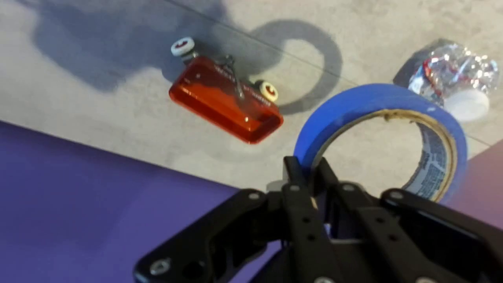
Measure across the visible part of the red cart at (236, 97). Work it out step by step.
Real span ≈ 9.9 cm
Opposite edges: (185, 68), (282, 124)
Span in pixels = √((282 - 185)² + (124 - 68)²) = 112 px
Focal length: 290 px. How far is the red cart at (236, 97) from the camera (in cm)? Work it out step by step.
Depth = focal length × real span / span in pixels = 290 × 9.9 / 112 = 25.6 cm
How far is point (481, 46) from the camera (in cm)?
24.1
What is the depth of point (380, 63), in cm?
25.8
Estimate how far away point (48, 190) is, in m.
0.335
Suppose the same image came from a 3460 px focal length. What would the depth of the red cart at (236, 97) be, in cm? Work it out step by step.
Depth = focal length × real span / span in pixels = 3460 × 9.9 / 112 = 305.8 cm
